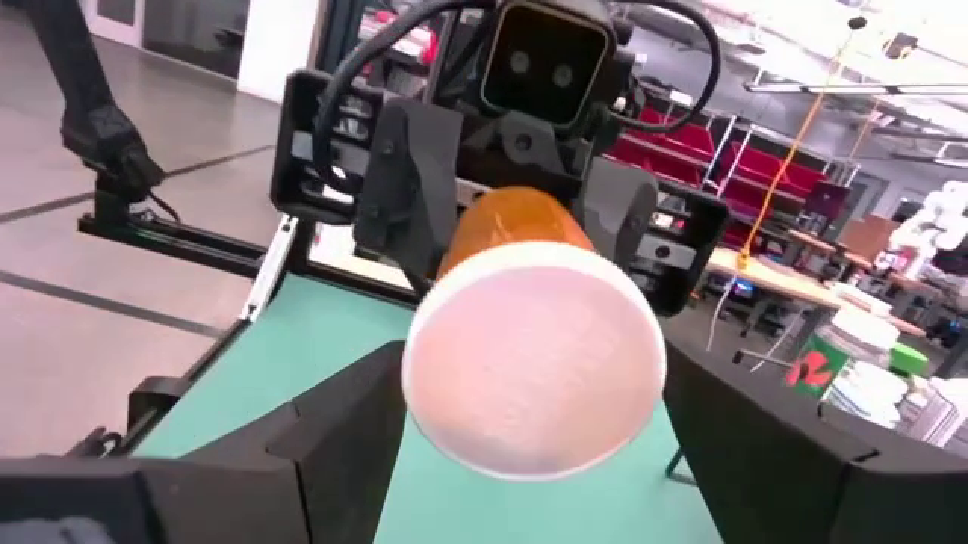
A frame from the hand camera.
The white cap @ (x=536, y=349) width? 4.5 cm.
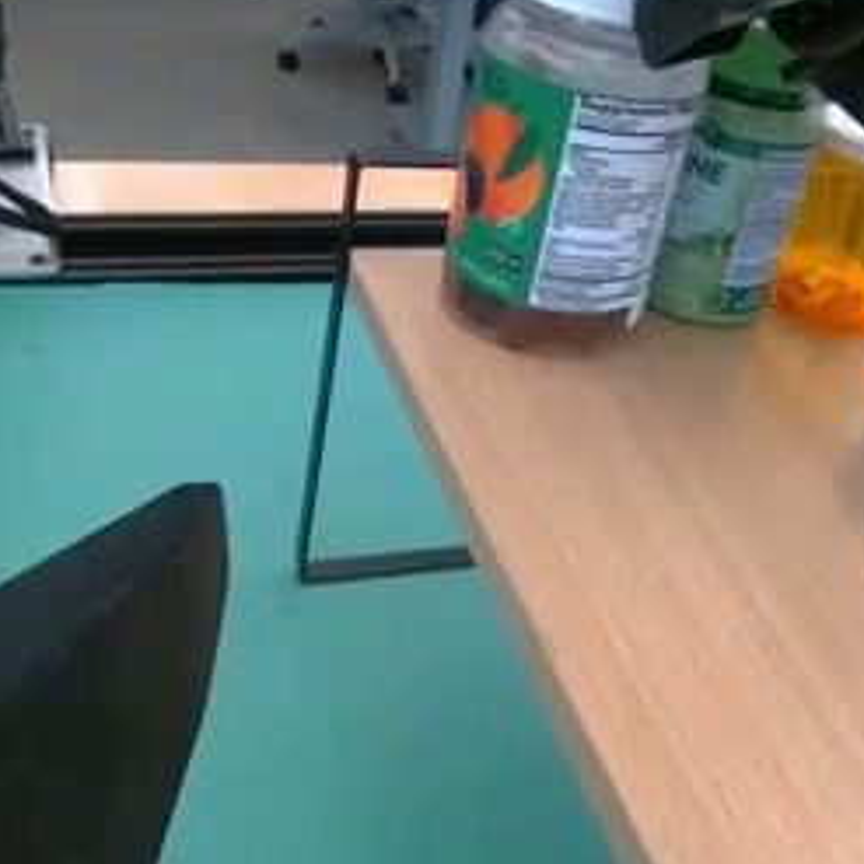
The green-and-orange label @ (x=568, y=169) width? 5.7 cm.
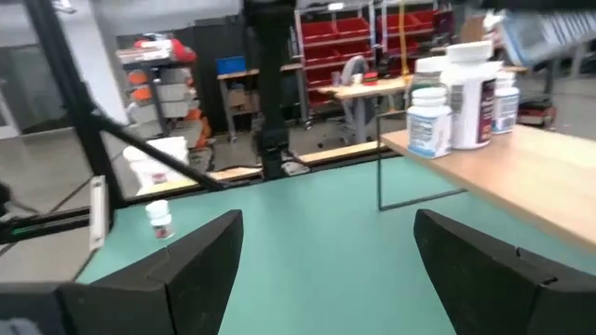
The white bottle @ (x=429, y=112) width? 5.4 cm.
